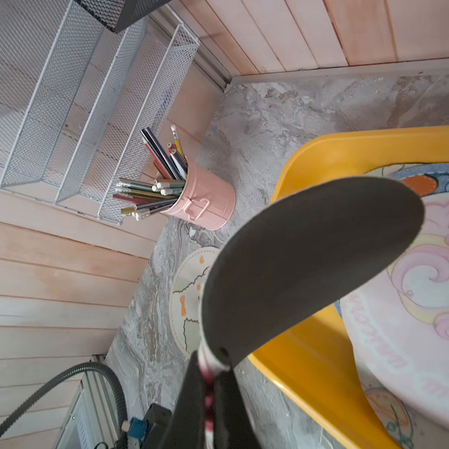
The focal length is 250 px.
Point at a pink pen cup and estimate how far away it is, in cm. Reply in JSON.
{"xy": [204, 206], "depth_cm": 40.2}
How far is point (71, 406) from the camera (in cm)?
65.2
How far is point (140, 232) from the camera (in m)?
0.593
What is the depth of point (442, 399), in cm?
19.6
